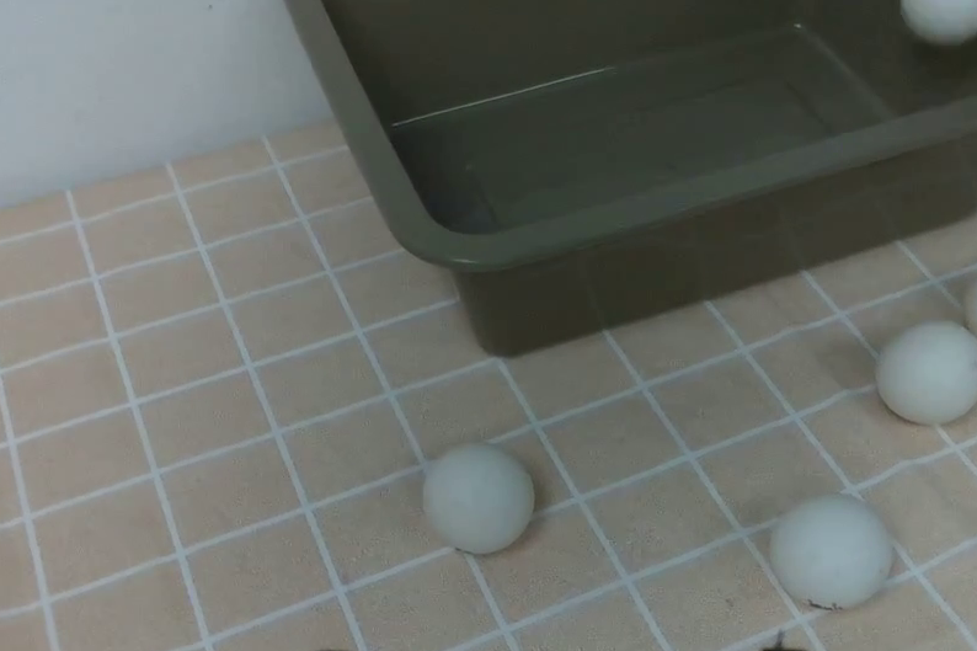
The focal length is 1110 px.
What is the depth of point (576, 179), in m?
0.530
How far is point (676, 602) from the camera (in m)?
0.393
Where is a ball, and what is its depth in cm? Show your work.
Location: (475, 483)
Edge pixels: (428, 474), (527, 523)
Size in the image = √((527 - 428)² + (523 - 474)²) = 110 px
Actual size ≈ 3.9 cm
Distance from the camera = focal length × actual size / size in the image = 1110 × 3.9 / 110 = 39.4 cm
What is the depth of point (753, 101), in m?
0.565
